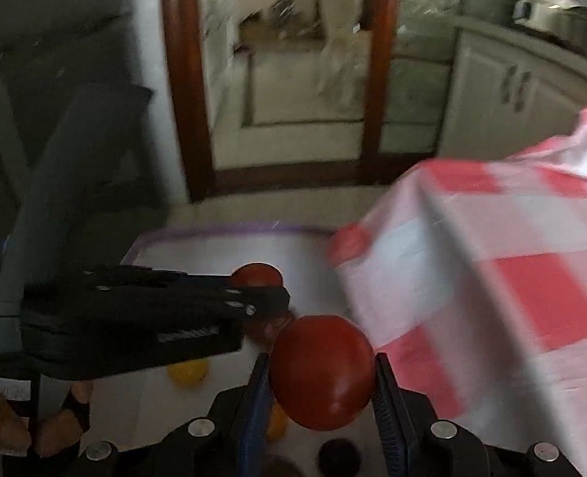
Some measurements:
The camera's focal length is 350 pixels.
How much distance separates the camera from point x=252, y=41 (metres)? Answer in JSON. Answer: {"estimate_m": 3.684}
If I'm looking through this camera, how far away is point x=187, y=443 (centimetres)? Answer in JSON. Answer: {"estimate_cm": 6.7}
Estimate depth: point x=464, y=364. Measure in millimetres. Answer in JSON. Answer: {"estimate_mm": 145}
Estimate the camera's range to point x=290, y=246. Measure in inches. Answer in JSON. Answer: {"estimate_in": 14.8}
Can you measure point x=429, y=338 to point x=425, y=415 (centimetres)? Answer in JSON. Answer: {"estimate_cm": 9.6}
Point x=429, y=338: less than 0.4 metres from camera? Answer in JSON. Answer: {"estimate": true}
